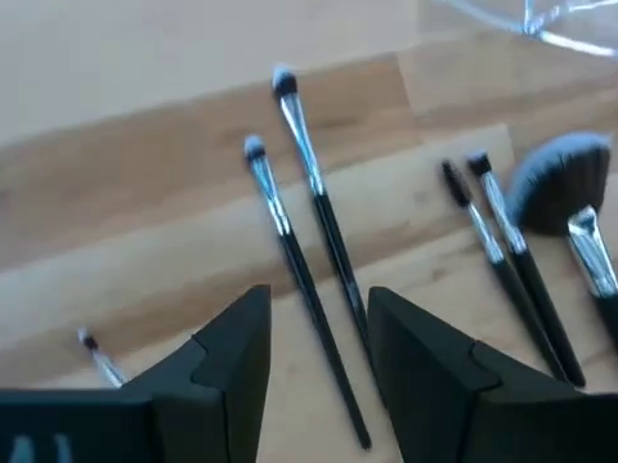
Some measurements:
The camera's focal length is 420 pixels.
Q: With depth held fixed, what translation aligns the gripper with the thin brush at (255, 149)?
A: left by 0.9 inches, then up by 1.2 inches
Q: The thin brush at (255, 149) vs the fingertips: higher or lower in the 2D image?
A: higher
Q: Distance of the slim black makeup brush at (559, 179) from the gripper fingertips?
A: 6.1 inches
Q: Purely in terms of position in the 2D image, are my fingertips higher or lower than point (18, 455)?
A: higher
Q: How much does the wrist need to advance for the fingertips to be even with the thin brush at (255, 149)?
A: 3.0 inches
